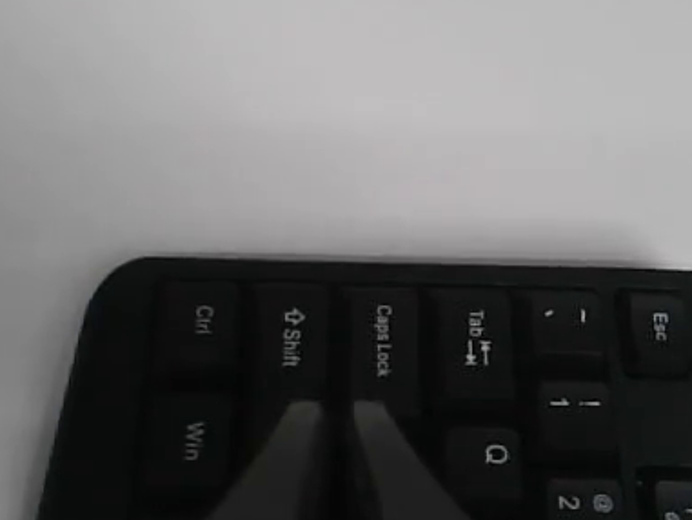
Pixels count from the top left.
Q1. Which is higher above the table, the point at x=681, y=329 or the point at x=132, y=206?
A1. The point at x=681, y=329.

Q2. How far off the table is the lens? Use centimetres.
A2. 19.3 cm.

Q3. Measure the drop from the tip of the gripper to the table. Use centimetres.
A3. 6.9 cm.

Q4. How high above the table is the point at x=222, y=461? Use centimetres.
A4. 1.9 cm.

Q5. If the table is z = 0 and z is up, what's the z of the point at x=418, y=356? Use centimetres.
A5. 2.0 cm.

